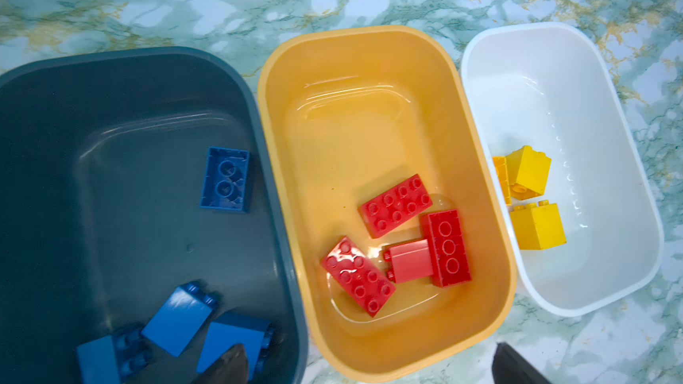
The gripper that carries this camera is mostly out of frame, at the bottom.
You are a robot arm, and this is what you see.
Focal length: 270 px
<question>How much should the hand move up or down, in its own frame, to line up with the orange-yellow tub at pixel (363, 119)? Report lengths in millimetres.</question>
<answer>38 up</answer>
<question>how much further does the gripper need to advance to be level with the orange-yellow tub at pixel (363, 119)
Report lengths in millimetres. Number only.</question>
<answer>220</answer>
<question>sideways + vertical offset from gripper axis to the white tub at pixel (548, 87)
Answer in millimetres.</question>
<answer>216 right, then 63 up</answer>
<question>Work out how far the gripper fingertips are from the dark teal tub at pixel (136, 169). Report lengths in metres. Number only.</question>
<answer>0.248</answer>
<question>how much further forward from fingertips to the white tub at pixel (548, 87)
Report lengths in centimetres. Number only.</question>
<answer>27.2</answer>
